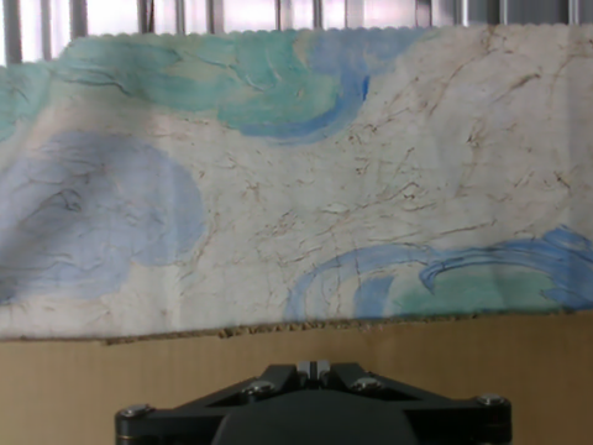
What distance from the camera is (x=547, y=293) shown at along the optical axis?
12.99 inches

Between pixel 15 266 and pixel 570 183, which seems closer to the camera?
pixel 570 183

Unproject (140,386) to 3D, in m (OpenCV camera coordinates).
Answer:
(-0.096, 0.101, 0.350)

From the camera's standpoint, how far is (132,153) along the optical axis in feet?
1.118

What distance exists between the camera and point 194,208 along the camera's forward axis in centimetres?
34.4

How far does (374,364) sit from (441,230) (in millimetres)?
91

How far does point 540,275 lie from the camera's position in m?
0.329

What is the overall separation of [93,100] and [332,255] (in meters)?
0.165

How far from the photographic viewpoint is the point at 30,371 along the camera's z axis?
356 millimetres

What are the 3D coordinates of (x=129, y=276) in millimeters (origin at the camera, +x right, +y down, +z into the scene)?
(-103, 33, 350)

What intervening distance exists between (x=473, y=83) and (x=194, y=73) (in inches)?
6.52

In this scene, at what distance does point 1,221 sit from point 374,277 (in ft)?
0.718

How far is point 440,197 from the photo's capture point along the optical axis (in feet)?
1.087

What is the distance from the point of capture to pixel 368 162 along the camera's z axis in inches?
13.12

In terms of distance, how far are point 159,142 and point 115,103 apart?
33 millimetres

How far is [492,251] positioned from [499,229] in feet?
0.046

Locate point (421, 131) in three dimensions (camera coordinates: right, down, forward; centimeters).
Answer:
(7.5, -5.4, 32.9)

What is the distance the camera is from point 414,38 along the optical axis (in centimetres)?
32.6

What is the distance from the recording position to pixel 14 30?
1.134ft
